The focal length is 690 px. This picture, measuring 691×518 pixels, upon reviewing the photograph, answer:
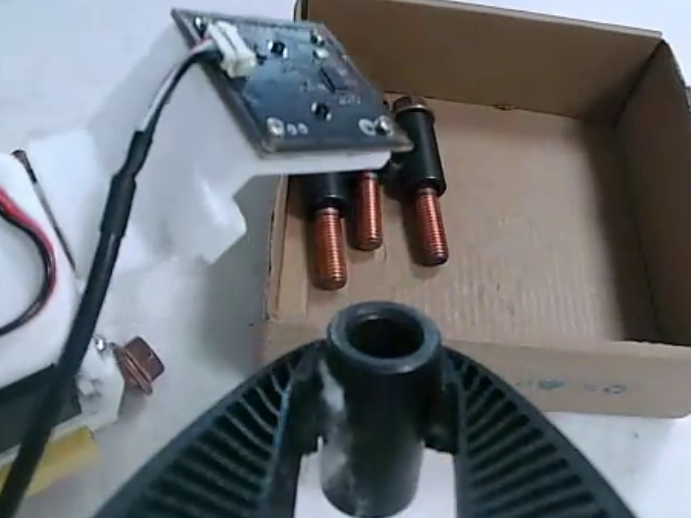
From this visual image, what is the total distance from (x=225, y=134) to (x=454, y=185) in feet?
0.55

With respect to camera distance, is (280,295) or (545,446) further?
(280,295)

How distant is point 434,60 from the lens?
0.29m

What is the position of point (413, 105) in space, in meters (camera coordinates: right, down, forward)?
(0.028, -0.063, 0.282)

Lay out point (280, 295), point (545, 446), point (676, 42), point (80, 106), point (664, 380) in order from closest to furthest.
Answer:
point (545, 446)
point (664, 380)
point (280, 295)
point (80, 106)
point (676, 42)

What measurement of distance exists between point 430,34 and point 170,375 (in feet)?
0.55

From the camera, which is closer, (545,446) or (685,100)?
(545,446)

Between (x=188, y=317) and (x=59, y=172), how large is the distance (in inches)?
4.09

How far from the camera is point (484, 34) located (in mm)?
280

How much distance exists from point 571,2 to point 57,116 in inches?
10.19

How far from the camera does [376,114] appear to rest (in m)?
0.14

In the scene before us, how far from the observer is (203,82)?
5.43 inches

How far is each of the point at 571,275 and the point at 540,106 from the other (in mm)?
87

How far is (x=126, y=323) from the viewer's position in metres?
0.24

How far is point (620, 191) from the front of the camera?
297mm

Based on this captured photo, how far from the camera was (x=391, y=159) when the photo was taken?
27.5 centimetres

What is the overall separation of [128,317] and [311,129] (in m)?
0.14

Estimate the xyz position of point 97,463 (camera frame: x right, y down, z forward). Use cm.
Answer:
(-7.5, 6.2, 22.1)

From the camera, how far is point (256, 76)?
13.8 cm

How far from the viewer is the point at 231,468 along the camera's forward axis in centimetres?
9.8

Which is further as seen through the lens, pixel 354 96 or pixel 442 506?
pixel 442 506

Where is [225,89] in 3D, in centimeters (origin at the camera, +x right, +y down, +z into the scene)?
(-2.3, -3.2, 13.5)

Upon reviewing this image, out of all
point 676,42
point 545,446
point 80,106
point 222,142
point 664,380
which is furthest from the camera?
point 676,42
